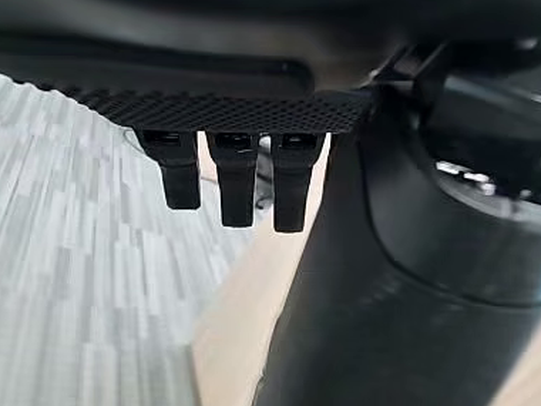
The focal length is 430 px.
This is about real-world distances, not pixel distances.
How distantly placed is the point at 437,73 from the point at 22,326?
907 millimetres

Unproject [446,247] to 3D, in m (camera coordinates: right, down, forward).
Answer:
(0.034, 0.009, 0.082)

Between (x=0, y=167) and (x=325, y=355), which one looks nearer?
(x=325, y=355)

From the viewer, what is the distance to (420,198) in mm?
81

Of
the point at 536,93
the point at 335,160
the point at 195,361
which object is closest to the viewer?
the point at 536,93

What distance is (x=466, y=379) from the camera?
10.6 cm

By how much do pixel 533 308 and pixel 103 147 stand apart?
1442mm

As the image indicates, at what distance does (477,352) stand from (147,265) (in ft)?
3.38

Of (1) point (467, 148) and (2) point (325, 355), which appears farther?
(2) point (325, 355)

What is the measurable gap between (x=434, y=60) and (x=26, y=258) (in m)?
1.02

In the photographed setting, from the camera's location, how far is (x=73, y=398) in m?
0.73

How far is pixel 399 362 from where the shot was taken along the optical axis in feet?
0.36

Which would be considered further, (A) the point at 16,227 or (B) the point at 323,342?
(A) the point at 16,227

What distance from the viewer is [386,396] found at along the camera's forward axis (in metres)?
0.12

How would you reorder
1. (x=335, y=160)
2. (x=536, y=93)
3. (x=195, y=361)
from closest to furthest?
1. (x=536, y=93)
2. (x=335, y=160)
3. (x=195, y=361)

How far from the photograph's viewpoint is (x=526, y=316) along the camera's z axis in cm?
9.0

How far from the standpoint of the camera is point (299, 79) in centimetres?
6.2

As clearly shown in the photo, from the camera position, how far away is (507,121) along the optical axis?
7.1 centimetres

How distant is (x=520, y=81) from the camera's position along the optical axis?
68 millimetres

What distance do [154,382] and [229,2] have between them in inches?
35.37

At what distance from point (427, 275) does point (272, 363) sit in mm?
68

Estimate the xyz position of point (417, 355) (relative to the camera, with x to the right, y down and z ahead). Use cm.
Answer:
(3.7, 3.8, 10.6)

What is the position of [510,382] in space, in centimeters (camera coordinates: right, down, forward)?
(20.2, 15.2, 35.8)
